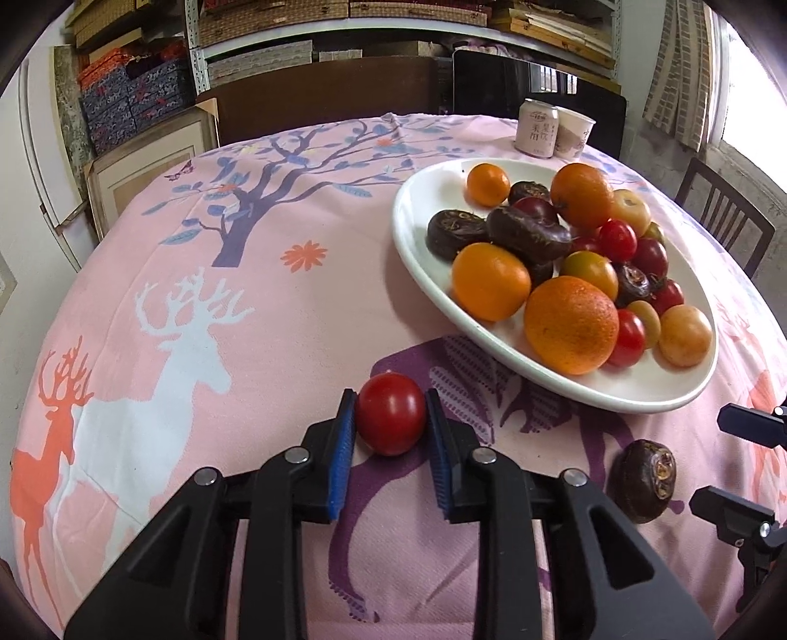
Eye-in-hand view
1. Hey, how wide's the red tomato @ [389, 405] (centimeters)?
2.6cm
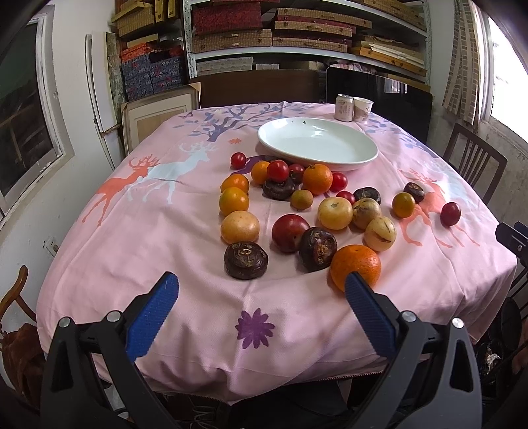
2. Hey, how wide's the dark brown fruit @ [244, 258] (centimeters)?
4.2cm
